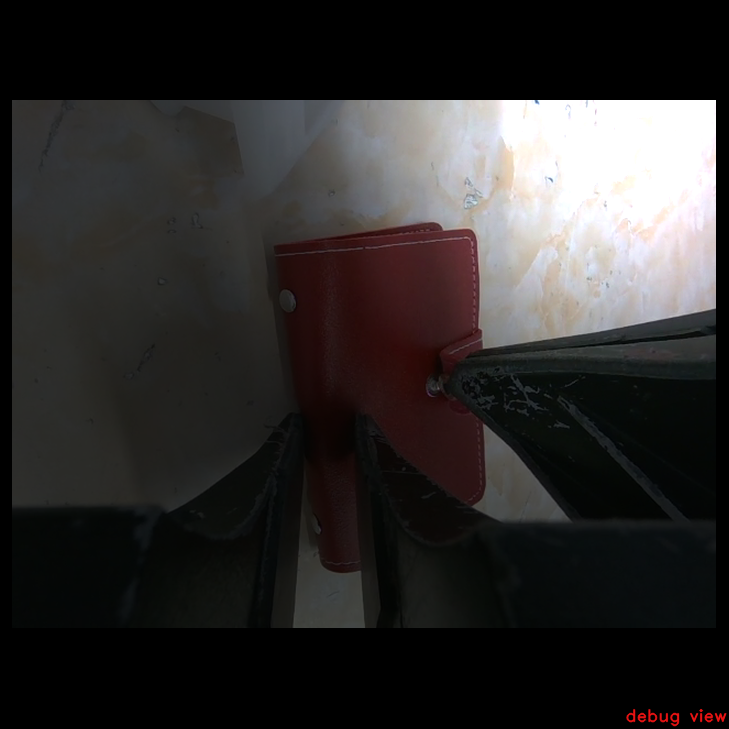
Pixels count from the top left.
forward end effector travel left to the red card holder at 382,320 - 22 mm
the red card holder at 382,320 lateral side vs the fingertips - right
